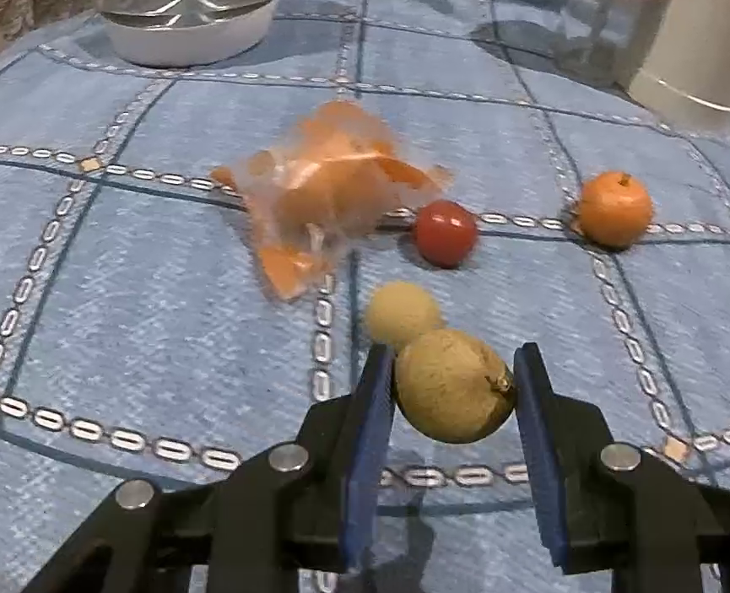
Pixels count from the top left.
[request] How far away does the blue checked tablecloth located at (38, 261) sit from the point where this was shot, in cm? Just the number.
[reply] 19.2
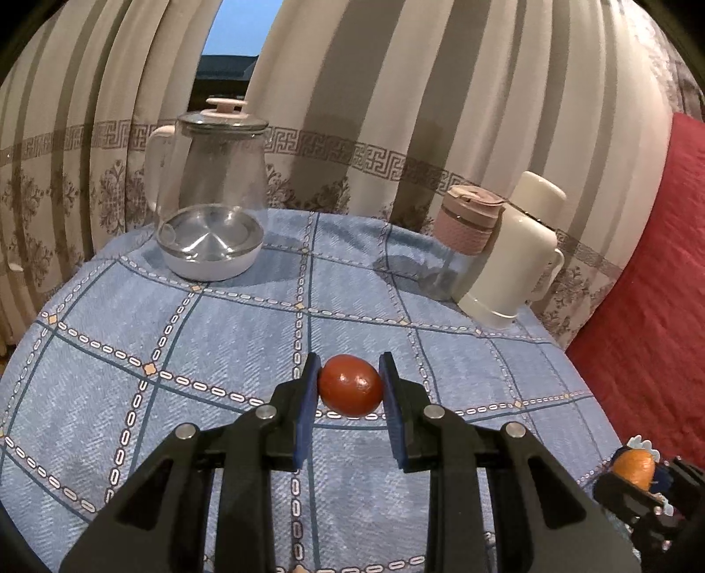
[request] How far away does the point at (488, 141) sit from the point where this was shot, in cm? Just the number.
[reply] 43.0
